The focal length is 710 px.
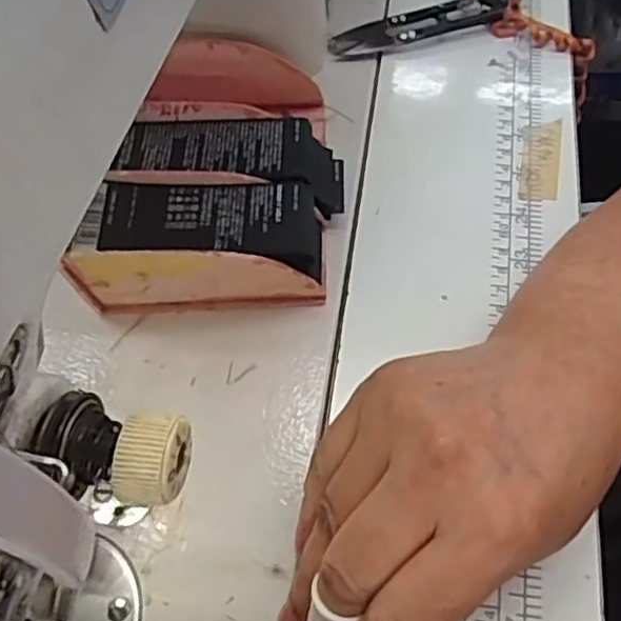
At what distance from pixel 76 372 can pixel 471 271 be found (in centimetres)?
17.5

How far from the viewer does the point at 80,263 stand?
286 mm

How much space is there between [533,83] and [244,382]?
0.735 feet

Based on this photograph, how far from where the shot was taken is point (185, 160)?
313 millimetres

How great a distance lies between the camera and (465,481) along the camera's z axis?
205 millimetres

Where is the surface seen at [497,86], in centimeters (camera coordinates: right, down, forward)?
(10.2, -12.2, 36.9)

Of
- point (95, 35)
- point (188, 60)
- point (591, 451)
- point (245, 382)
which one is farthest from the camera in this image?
point (188, 60)

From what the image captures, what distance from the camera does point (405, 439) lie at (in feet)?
0.710

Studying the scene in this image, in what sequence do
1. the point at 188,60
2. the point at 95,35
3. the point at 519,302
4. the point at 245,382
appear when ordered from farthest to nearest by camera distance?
the point at 188,60, the point at 245,382, the point at 519,302, the point at 95,35

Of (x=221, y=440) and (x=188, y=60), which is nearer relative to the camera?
(x=221, y=440)

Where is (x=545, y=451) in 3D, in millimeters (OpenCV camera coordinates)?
(73, 43, 218)

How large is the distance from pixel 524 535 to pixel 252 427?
12.7 cm

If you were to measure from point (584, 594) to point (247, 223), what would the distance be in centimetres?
18.8

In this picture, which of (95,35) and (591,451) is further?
(591,451)

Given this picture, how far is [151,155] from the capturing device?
316 mm

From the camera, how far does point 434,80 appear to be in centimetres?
37.2

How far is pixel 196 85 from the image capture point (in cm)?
35.6

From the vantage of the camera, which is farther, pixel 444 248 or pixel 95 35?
pixel 444 248

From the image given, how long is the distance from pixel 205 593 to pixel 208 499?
3.2cm

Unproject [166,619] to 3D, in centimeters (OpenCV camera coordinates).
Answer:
(-4.9, 10.7, 26.8)

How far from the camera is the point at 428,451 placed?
210mm

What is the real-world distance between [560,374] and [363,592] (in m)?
0.095

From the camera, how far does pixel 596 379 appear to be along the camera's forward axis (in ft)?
0.792
